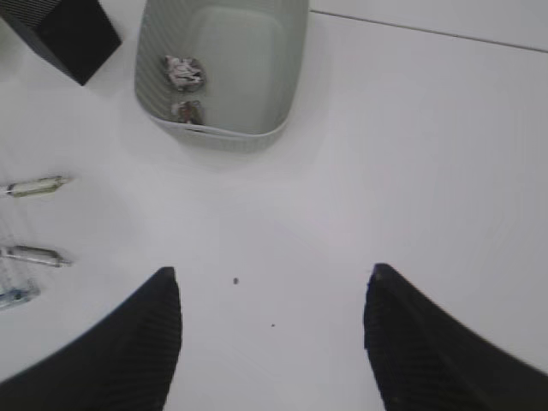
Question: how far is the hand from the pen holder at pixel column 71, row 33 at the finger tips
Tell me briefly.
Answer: Approximately 0.403 m.

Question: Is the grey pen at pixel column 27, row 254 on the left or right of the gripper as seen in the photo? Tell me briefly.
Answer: Confirmed: left.

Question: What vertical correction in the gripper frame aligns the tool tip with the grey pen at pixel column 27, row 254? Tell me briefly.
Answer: Go 0.166 m down.

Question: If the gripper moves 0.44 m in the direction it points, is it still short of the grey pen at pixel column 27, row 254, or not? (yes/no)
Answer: No.

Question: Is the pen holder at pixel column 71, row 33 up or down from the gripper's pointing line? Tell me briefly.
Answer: It's up.

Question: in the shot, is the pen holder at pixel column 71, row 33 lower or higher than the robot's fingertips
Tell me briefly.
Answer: In the shot, the pen holder at pixel column 71, row 33 appears higher than the robot's fingertips.

